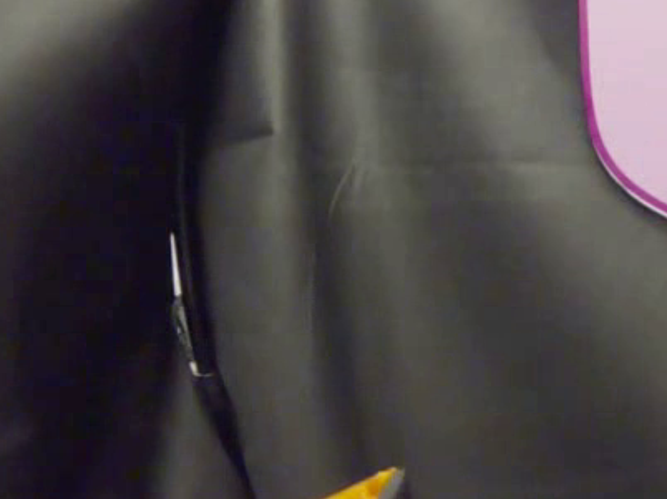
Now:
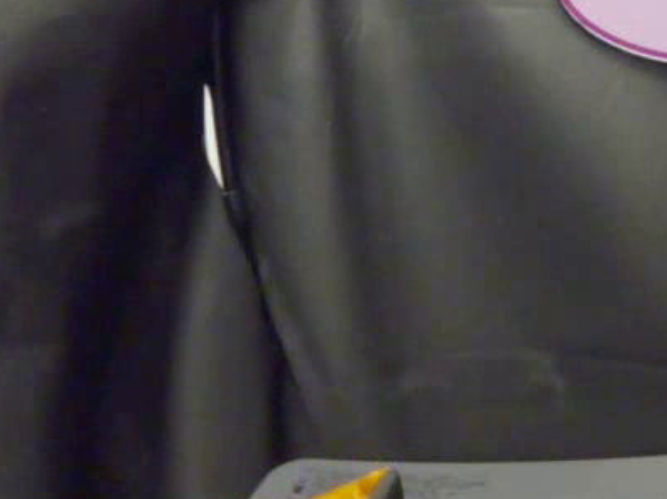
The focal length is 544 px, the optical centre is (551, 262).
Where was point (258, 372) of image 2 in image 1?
out of view
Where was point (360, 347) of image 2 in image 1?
hidden
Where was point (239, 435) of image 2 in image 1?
out of view
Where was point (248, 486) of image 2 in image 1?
out of view
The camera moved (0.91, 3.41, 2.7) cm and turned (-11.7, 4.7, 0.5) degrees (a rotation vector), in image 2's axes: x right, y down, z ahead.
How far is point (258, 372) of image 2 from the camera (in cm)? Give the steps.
Same point in image 1: out of view, so can't triangulate
Depth by eye ≈ 35.6 cm
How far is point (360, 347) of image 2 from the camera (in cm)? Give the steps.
Same point in image 1: hidden, so can't triangulate
Depth by eye ≈ 36.6 cm
